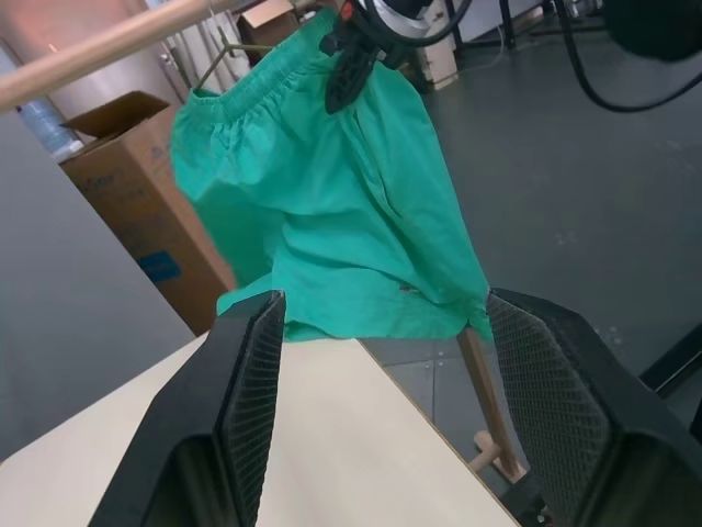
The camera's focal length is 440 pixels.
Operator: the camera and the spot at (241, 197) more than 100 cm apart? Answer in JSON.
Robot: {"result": false}
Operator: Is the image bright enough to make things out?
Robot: Yes, the lighting is good enough to make out the main objects clearly, though the picture is a bit soft.
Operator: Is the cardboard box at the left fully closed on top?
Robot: No, its top flaps are sticking up open.
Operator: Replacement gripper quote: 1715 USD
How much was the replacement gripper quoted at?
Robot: The replacement gripper was quoted at 1715 USD.
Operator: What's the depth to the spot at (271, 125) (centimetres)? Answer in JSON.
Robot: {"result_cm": 38.7}
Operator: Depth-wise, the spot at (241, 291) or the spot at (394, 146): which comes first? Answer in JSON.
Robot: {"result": "spot at (394, 146)"}
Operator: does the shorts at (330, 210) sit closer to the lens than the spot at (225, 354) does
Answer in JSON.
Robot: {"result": false}
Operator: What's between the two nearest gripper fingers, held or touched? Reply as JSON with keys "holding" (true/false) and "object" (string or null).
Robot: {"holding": false, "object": null}
